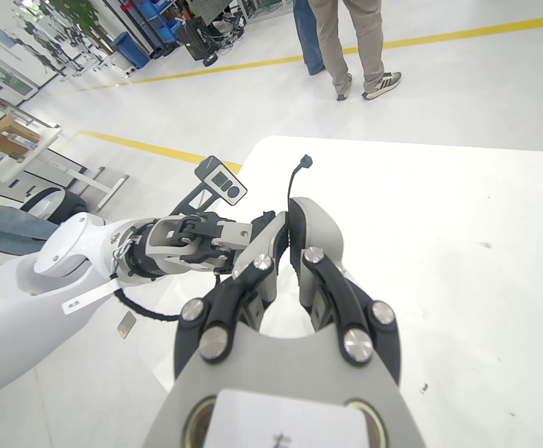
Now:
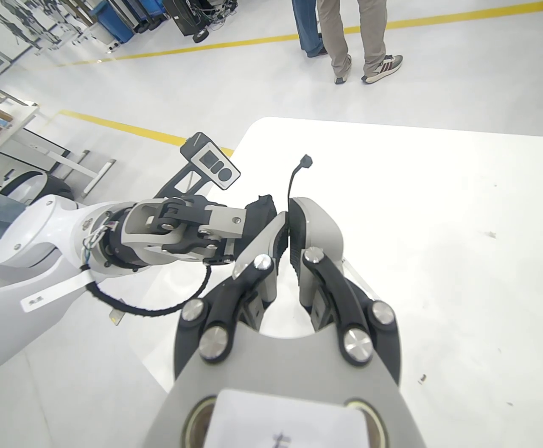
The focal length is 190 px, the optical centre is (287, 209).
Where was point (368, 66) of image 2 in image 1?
[367, 84]
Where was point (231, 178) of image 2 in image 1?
[239, 195]
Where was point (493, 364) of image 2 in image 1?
[493, 373]
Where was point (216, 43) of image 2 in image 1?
[224, 66]
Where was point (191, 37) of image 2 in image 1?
[201, 61]
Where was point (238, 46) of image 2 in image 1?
[245, 68]
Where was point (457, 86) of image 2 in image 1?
[456, 100]
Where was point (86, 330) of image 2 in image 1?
[94, 343]
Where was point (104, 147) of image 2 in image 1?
[118, 163]
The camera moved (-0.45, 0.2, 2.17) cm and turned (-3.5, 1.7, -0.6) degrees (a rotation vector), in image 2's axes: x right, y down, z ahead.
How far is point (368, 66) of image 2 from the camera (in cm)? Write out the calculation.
Match in image 1: (367, 84)
Lens distortion: small
Without the rotation = (367, 84) rotated by (3.5, -1.7, 0.6) degrees = (365, 69)
Parallax in x = 365 - 368 = -3 px, too small to triangulate
Depth ≈ 141.8 cm
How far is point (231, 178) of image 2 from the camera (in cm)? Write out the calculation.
Match in image 1: (239, 195)
Lens distortion: small
Without the rotation = (239, 195) rotated by (3.5, -1.7, 0.6) degrees = (233, 183)
Parallax in y = 183 - 178 = 5 px, too small to triangulate
Depth ≈ 23.3 cm
